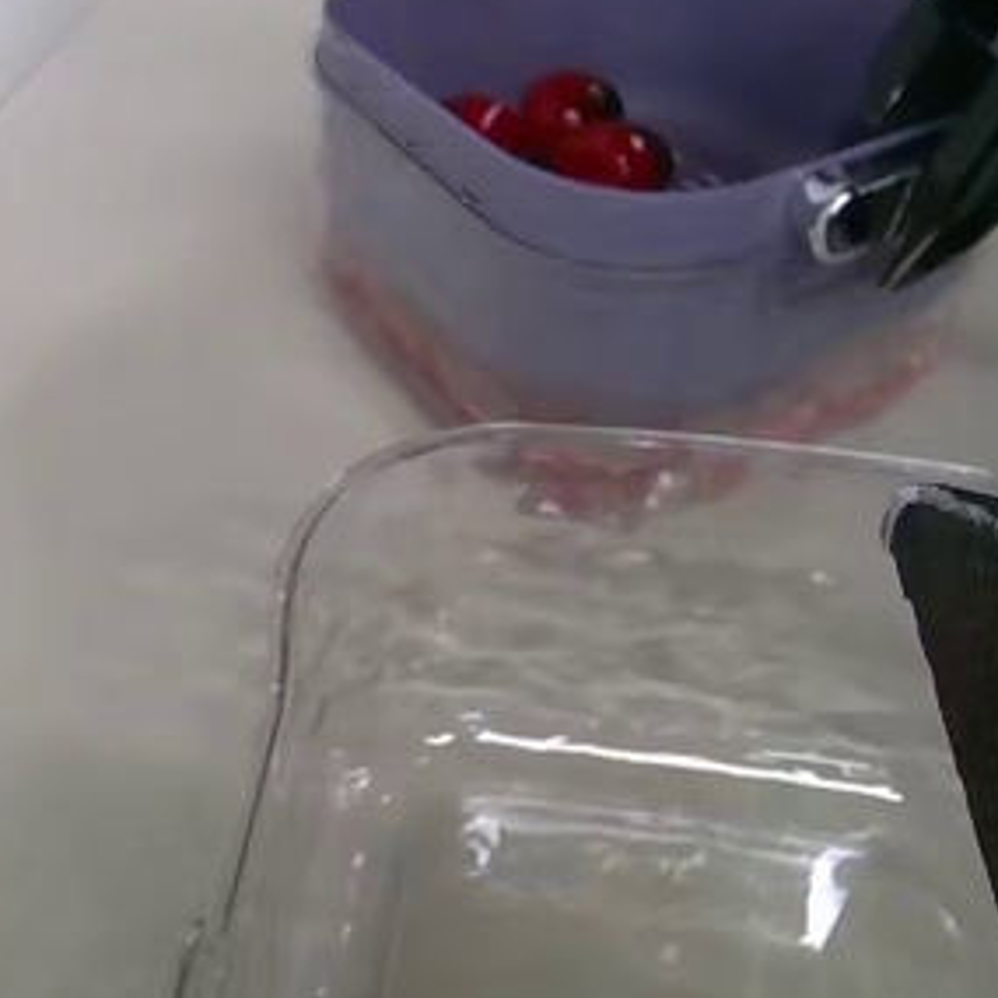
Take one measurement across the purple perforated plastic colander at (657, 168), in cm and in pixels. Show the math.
Real size ≈ 14.4 cm
Opposite edges: (325, 192), (922, 149)
Apparent size = sqrt((922 - 325)^2 + (192 - 149)^2) = 599 px
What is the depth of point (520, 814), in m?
0.262
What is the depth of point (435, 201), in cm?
30.5
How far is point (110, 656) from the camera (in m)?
0.290
